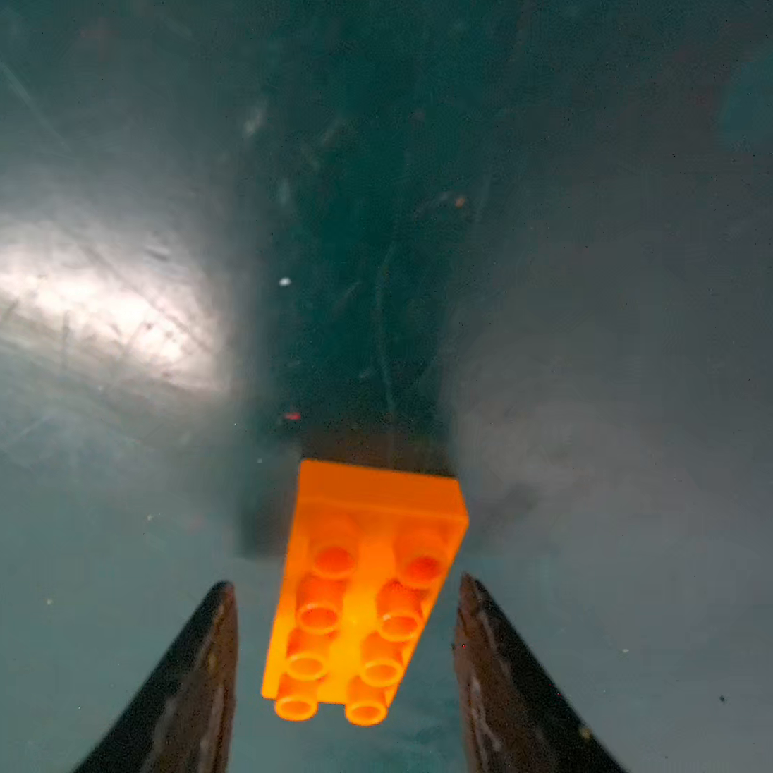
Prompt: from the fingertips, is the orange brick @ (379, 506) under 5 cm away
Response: yes

